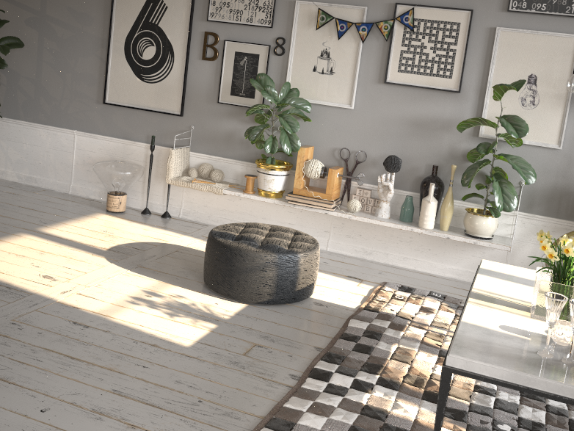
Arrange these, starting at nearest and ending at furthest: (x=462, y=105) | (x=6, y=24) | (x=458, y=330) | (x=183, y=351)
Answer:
1. (x=458, y=330)
2. (x=183, y=351)
3. (x=462, y=105)
4. (x=6, y=24)

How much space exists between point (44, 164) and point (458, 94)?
12.8 feet

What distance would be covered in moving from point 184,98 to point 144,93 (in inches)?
15.4

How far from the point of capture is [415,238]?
5.04m

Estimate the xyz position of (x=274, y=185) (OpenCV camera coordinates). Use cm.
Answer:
(-9, -24, 508)

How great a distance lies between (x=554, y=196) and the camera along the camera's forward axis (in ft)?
15.1

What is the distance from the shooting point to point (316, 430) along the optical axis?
8.73 ft

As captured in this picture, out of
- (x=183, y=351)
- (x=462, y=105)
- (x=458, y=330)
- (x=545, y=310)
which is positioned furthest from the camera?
(x=462, y=105)

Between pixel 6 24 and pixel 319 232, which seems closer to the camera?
pixel 319 232

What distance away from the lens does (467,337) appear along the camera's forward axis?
2.48 metres

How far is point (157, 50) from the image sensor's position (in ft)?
18.2

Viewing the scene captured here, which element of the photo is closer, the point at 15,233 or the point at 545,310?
the point at 545,310

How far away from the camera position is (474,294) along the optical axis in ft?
9.79

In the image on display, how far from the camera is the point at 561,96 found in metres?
4.46

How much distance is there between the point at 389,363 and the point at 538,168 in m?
2.13

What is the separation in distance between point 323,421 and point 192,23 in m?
3.77

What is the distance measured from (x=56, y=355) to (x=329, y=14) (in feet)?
10.4

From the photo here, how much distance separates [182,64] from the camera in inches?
216

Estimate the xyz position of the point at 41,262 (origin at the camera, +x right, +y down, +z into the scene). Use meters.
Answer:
(-1.56, 0.29, 4.23)

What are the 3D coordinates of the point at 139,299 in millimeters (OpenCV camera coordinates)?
(-851, 477, 3831)

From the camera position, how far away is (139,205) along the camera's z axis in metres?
5.89

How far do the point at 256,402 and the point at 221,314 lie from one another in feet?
3.13
